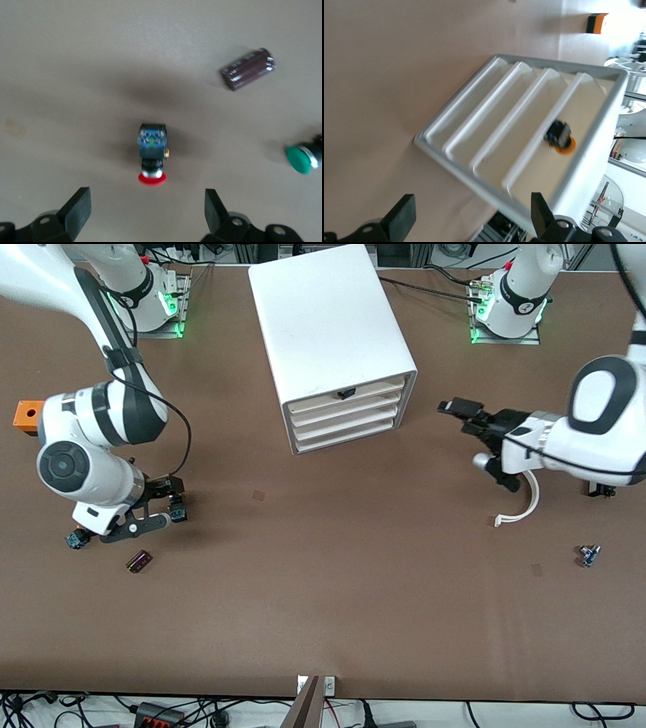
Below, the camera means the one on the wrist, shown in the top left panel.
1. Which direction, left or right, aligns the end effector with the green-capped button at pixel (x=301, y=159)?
I'm going with right.
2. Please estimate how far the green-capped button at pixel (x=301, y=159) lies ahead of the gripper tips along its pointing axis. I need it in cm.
Roughly 8.6 centimeters.
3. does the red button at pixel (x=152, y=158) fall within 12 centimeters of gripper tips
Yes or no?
yes
